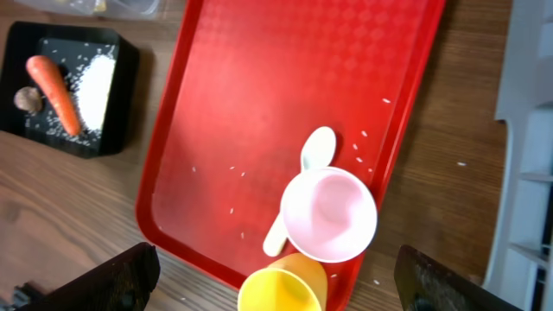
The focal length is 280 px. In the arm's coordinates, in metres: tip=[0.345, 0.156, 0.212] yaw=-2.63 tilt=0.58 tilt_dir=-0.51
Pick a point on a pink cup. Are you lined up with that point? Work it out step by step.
Pink cup: pixel (327, 203)
Going straight down, the gripper lands at: (340, 199)
Error right in the image ≈ -0.014 m
Error up in the image ≈ -0.005 m
Image right, in the arm's axes = (cos(yaw), sin(yaw)) = (cos(-2.63), sin(-2.63)) = (-0.872, -0.490)
Image up, in the arm's axes = (-sin(yaw), cos(yaw)) = (0.490, -0.872)
Move = error right * image right + error up * image up = -0.014 * (-0.872, -0.490) + (-0.005) * (0.490, -0.872) = (0.010, 0.011) m
New position = tip + move = (0.345, 0.156) + (0.010, 0.011) = (0.355, 0.167) m
Length of the move = sqrt(0.010^2 + 0.011^2) = 0.015 m
Lined up (within 0.02 m)? 0.015 < 0.02, so yes
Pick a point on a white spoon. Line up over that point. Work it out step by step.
White spoon: pixel (320, 147)
Going straight down, the gripper lands at: (340, 199)
Error right in the image ≈ -0.020 m
Error up in the image ≈ 0.055 m
Image right, in the arm's axes = (cos(yaw), sin(yaw)) = (cos(-2.63), sin(-2.63)) = (-0.872, -0.490)
Image up, in the arm's axes = (-sin(yaw), cos(yaw)) = (0.490, -0.872)
Move = error right * image right + error up * image up = -0.020 * (-0.872, -0.490) + 0.055 * (0.490, -0.872) = (0.044, -0.038) m
New position = tip + move = (0.345, 0.156) + (0.044, -0.038) = (0.389, 0.118) m
Length of the move = sqrt(0.044^2 + (-0.038)^2) = 0.058 m
Lined up already (within 0.02 m)? 0.058 >= 0.02, so no
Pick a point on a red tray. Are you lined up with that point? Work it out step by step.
Red tray: pixel (289, 67)
Going straight down, the gripper lands at: (340, 199)
Error right in the image ≈ -0.057 m
Error up in the image ≈ 0.150 m
Image right, in the arm's axes = (cos(yaw), sin(yaw)) = (cos(-2.63), sin(-2.63)) = (-0.872, -0.490)
Image up, in the arm's axes = (-sin(yaw), cos(yaw)) = (0.490, -0.872)
Move = error right * image right + error up * image up = -0.057 * (-0.872, -0.490) + 0.150 * (0.490, -0.872) = (0.123, -0.103) m
New position = tip + move = (0.345, 0.156) + (0.123, -0.103) = (0.468, 0.053) m
Length of the move = sqrt(0.123^2 + (-0.103)^2) = 0.160 m
Lined up (within 0.02 m)? 0.160 >= 0.02, so no
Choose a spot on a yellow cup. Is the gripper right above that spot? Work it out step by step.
Yellow cup: pixel (285, 288)
Going straight down, the gripper lands at: (340, 199)
Error right in the image ≈ -0.061 m
Error up in the image ≈ -0.102 m
Image right, in the arm's axes = (cos(yaw), sin(yaw)) = (cos(-2.63), sin(-2.63)) = (-0.872, -0.490)
Image up, in the arm's axes = (-sin(yaw), cos(yaw)) = (0.490, -0.872)
Move = error right * image right + error up * image up = -0.061 * (-0.872, -0.490) + (-0.102) * (0.490, -0.872) = (0.003, 0.119) m
New position = tip + move = (0.345, 0.156) + (0.003, 0.119) = (0.348, 0.275) m
Length of the move = sqrt(0.003^2 + 0.119^2) = 0.119 m
Lined up (within 0.02 m)? 0.119 >= 0.02, so no
